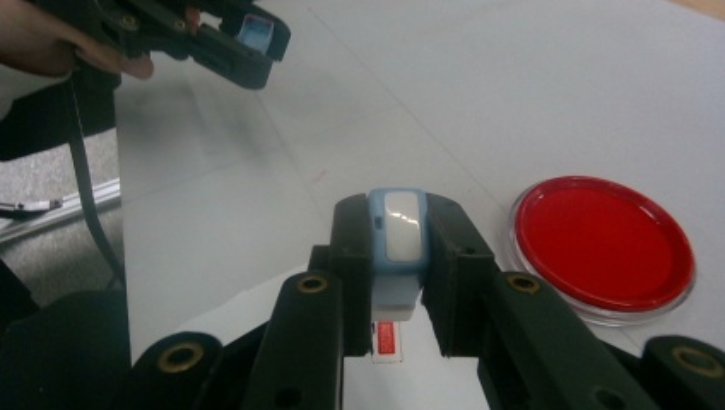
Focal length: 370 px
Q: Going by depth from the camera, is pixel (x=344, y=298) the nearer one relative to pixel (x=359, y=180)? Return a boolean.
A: True
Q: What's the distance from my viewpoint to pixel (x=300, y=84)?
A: 301 mm.
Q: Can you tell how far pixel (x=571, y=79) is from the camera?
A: 281 mm.
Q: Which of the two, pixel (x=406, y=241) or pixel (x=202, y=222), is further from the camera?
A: Pixel (x=202, y=222).
